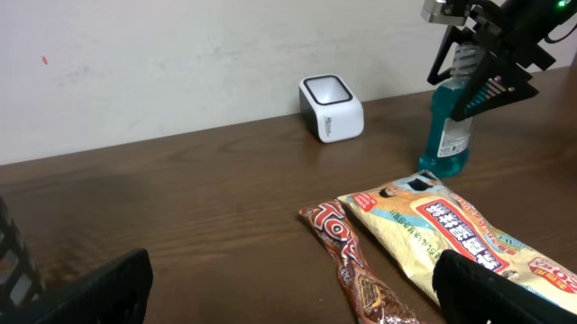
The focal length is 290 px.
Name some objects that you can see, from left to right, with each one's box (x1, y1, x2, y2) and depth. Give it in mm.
brown snack packet: [299, 200, 420, 324]; 237 mm
white square scanner: [299, 75, 364, 143]; 494 mm
yellow snack bag: [338, 171, 577, 314]; 288 mm

